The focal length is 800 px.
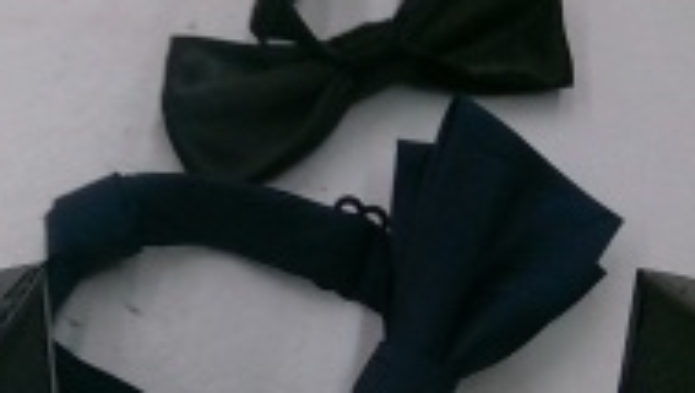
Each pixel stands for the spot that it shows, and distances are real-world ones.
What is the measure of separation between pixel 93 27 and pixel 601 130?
133 mm

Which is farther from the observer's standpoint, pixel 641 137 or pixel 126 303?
pixel 641 137

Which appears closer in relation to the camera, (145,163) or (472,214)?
(472,214)

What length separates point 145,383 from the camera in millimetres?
170

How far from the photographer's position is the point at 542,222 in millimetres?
175

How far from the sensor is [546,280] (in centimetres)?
16.8

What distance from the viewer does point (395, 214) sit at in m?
0.178

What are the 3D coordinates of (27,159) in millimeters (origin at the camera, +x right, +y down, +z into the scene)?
(-81, -9, 195)

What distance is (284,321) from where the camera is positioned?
0.177 m

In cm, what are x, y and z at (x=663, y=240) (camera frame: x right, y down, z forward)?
(7.1, 1.0, 18.9)

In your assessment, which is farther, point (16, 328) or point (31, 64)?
point (31, 64)

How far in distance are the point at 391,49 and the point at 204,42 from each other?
0.046 metres

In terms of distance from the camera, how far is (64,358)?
167 mm

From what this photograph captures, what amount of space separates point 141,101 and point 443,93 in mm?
76

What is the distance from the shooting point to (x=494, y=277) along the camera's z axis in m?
0.168

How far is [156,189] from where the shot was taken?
175 mm

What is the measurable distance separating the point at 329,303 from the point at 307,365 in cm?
1.5
